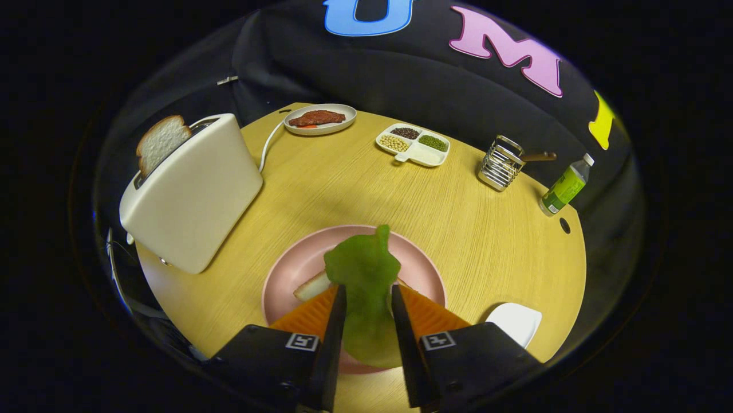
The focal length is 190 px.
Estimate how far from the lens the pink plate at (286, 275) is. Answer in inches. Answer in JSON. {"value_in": 7.1}
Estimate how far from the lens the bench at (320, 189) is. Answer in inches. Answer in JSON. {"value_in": 11.4}
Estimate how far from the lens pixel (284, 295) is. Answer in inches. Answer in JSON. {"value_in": 6.6}
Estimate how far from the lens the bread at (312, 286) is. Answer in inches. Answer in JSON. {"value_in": 6.8}
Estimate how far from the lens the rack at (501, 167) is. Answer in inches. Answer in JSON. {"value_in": 12.2}
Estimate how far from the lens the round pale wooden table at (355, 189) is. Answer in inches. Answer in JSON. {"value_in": 11.7}
